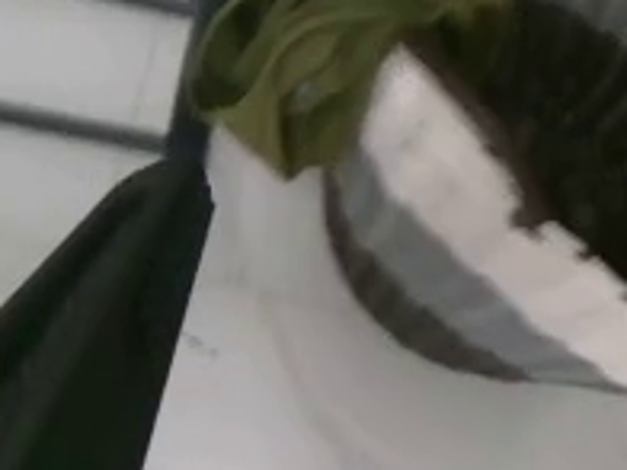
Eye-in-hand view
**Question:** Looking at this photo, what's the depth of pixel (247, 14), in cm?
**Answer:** About 62.1 centimetres.

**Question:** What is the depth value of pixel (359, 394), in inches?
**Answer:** About 38.7 inches.

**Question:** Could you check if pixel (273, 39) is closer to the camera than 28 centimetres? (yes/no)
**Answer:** No.

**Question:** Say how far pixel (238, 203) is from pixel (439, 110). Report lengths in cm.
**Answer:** About 46.9 centimetres.

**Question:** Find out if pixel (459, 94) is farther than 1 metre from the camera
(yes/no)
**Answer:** No.

